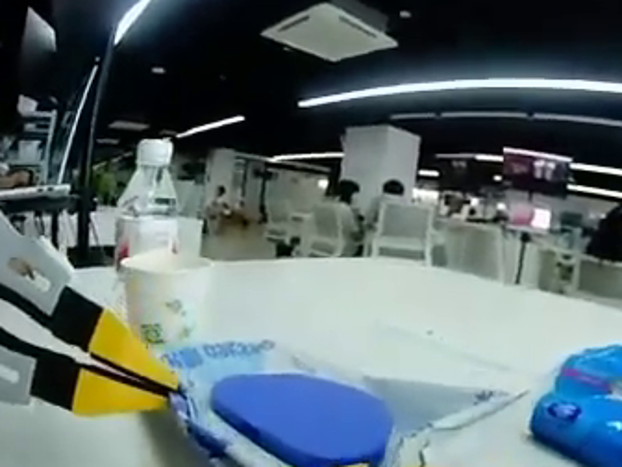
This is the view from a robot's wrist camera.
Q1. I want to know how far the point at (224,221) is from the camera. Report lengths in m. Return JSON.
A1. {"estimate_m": 5.371}

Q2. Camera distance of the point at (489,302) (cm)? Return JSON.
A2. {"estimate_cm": 64.8}

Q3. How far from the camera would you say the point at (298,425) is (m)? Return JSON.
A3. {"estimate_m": 0.164}

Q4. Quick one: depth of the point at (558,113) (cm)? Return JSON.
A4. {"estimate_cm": 395.2}

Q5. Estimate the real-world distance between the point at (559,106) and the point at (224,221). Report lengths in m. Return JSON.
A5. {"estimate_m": 4.555}

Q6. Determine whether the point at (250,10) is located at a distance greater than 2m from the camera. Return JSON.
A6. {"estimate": true}

